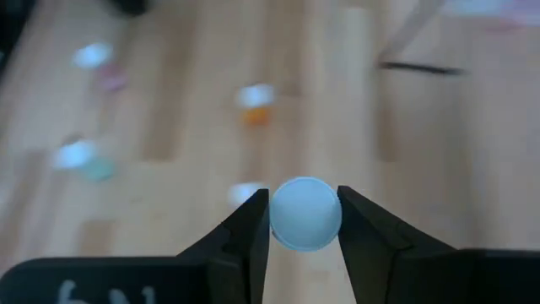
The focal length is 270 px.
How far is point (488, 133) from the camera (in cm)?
40.7
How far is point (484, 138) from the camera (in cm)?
40.4
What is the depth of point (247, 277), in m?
0.07
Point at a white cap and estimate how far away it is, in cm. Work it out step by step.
Pixel: (305, 202)
Endpoints: (305, 176), (305, 251)
Apparent size = 251 - 176 = 75 px
Real size ~ 2.4 cm
Distance from the camera = focal length * real size / apparent size = 270 * 2.4 / 75 = 8.6 cm
